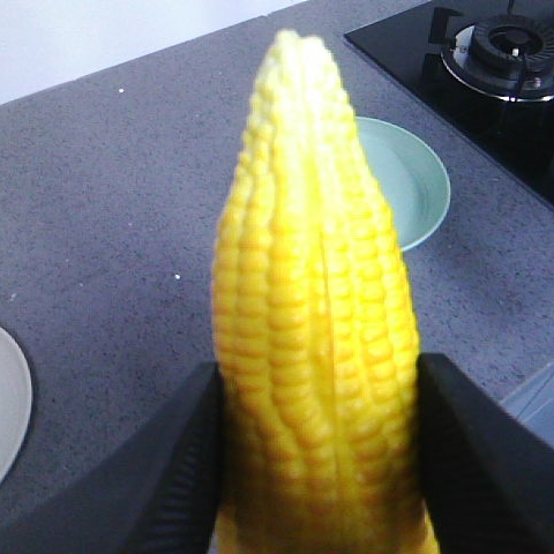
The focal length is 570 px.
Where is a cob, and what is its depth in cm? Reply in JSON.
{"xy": [314, 266], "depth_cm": 9.9}
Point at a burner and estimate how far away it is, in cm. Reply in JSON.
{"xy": [515, 49], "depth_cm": 72.4}
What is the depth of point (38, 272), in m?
0.530
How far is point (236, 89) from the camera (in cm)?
70.0
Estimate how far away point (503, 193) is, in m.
0.617
